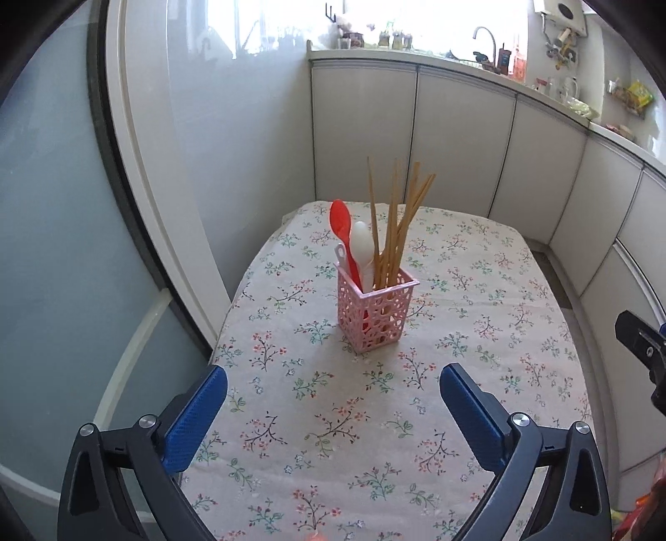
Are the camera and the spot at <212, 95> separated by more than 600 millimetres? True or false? false
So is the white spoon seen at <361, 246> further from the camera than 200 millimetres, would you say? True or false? true
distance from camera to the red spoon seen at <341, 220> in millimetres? I'd estimate 293 millimetres.
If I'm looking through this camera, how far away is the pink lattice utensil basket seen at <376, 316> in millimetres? Looks like 297 millimetres.
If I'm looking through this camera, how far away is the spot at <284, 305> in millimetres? Estimated at 395 millimetres.
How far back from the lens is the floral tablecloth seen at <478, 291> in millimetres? Depth: 419 millimetres.
